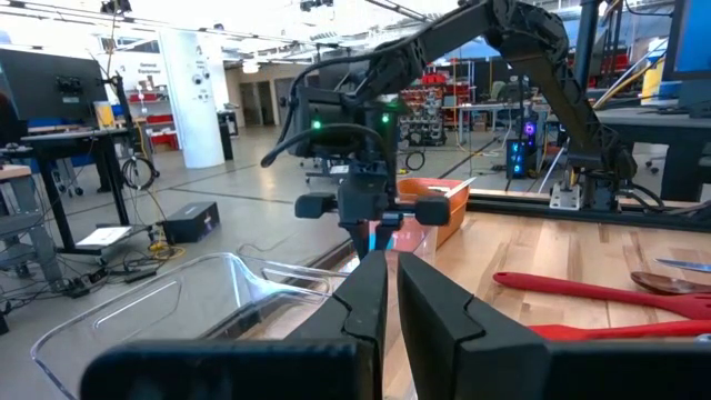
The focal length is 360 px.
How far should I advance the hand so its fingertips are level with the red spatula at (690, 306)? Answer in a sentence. In the gripper's forward direction, the gap from the tips to the red spatula at (690, 306) measures 16.7 centimeters.
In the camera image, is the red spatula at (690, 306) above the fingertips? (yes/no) No.
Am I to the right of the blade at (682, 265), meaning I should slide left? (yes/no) no
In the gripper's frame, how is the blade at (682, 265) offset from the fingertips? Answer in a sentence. In the end effector's own frame, reaching the blade at (682, 265) takes a move of 32.3 centimeters right, 12.9 centimeters down and 22.8 centimeters forward.
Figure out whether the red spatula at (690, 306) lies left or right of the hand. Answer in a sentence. Horizontally, the red spatula at (690, 306) is offset from the gripper to the right.
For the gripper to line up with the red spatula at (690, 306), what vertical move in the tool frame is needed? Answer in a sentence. The vertical component of the red spatula at (690, 306)'s offset from the gripper axis, in the wrist image, is 13.5 centimeters down.
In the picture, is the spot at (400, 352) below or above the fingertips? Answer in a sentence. The spot at (400, 352) appears below the fingertips in the picture.
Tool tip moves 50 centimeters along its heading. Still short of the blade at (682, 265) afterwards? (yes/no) no
